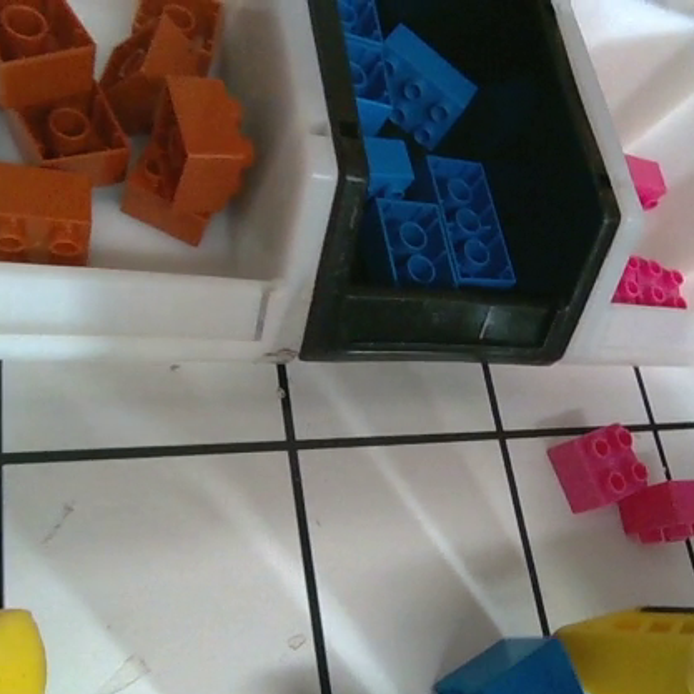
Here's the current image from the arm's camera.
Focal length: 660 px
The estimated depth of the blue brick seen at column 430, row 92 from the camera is 30.2 cm.
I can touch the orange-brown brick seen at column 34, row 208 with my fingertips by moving 10.2 cm to the left, 3.6 cm up and 13.9 cm forward.
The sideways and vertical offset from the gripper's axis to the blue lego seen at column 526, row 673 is 5.8 cm to the right and 11.4 cm down.
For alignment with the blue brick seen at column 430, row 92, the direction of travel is right.
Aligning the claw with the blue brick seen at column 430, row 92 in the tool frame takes 3.2 cm to the right and 6.6 cm up.
